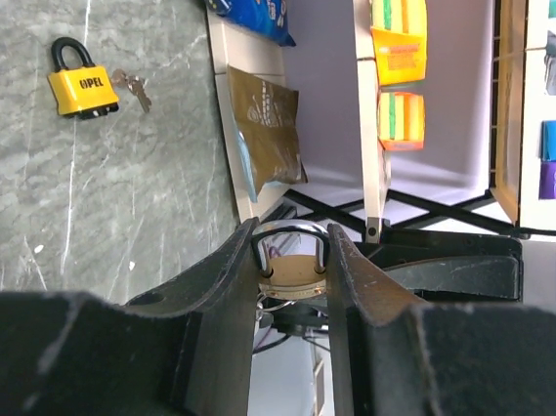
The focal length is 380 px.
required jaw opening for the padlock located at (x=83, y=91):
4.5 centimeters
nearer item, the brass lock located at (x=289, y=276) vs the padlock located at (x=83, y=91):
The brass lock
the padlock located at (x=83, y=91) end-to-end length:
7.0 centimeters
